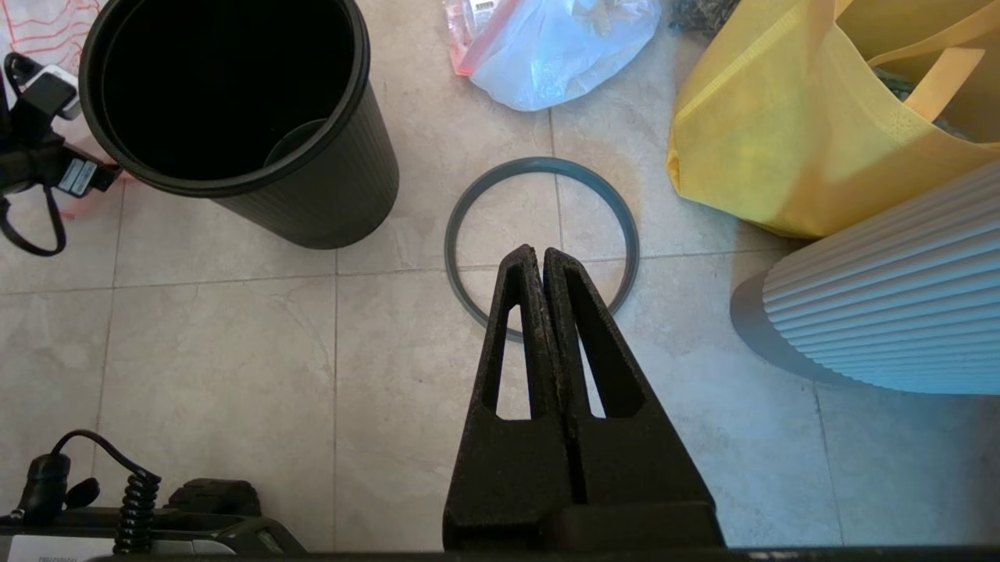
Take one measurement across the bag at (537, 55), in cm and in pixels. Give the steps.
True size ≈ 25.8 cm
Edge pixels: (452, 55), (635, 55)
Size in the image = 635 - 452 = 183 px
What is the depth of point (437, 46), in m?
0.73
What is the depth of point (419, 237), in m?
0.69
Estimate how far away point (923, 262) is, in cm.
33.4
